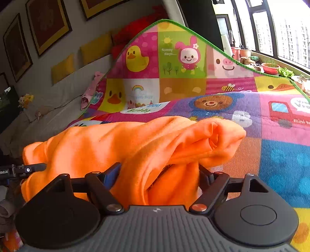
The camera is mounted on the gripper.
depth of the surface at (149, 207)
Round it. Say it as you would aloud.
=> six centimetres
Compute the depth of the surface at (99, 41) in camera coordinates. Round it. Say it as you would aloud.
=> one hundred sixteen centimetres
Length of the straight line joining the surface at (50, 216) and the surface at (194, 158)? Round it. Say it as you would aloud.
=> eleven centimetres
